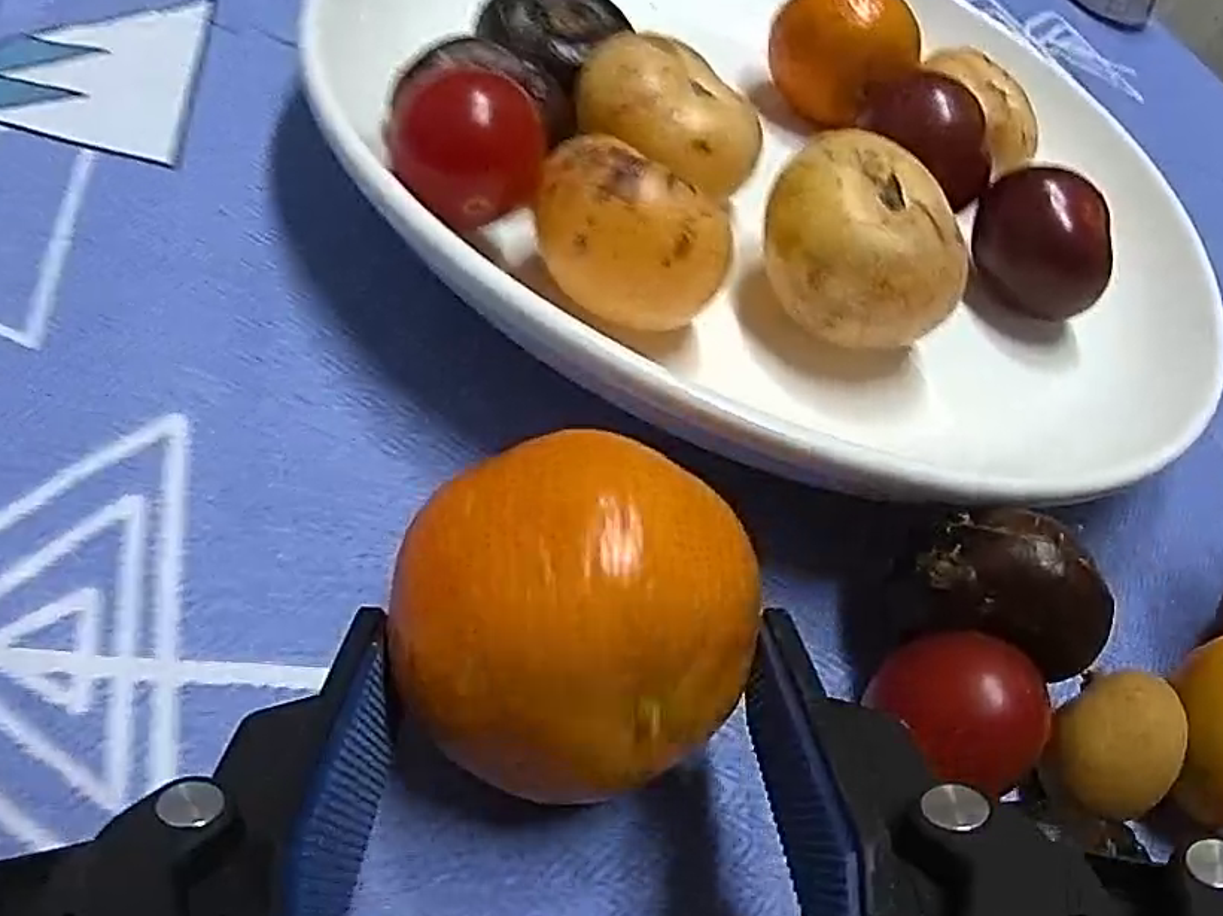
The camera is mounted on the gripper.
Measuring x from the photo's centre, increasing to the right, is the red fruit @ [973, 699]'s horizontal error negative or positive? Return JSON. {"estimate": "positive"}
In image pixels, stepping by dx = x of the orange @ [575, 598] minus x of the red fruit @ [973, 699] moves you which way, left or right? Return JSON. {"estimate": "left"}
If you push the white plate @ [989, 410] toward the centre of the photo, on which side of it are you, left or right? Return JSON. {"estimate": "right"}
